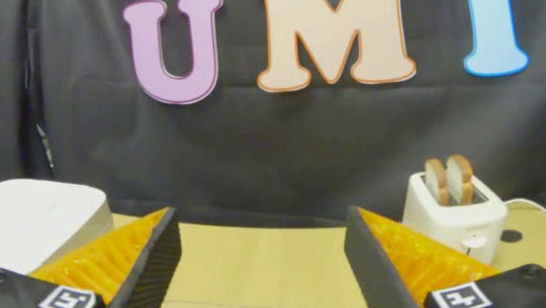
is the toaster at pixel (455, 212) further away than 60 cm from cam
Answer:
No.
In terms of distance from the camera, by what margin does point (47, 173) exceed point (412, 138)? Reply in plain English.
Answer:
How much farther point (47, 173) is than point (412, 138) from the camera: 12.2 cm.
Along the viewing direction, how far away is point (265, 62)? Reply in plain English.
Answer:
From where the picture was taken, point (265, 62) is about 74.2 cm away.
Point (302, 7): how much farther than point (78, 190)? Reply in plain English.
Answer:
The offset in depth of point (302, 7) relative to point (78, 190) is 22.5 cm.
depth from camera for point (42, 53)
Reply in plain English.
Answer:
Relative to the camera, point (42, 53) sits at a depth of 75.5 cm.
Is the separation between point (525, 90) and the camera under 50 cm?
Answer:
No.
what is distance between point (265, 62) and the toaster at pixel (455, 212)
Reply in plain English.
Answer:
From point (265, 62) to the toaster at pixel (455, 212) it is 53.9 cm.
